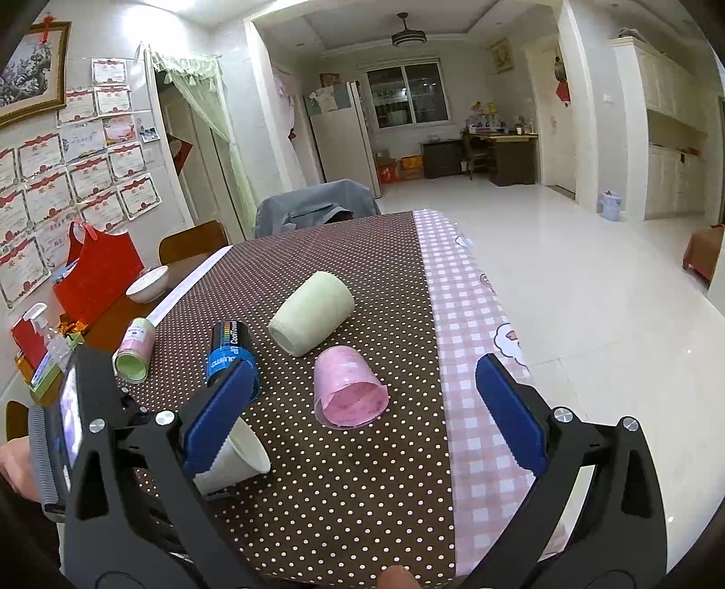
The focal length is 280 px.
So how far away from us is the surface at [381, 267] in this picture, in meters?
Maybe 0.518 m.
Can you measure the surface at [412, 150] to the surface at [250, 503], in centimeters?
Estimated: 514.3 cm.
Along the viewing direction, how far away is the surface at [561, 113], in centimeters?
Approximately 243.3 cm.
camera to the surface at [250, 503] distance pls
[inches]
Estimated at 7.1 in.
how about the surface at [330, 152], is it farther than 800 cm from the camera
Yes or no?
no
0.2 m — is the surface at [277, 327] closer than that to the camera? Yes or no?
no
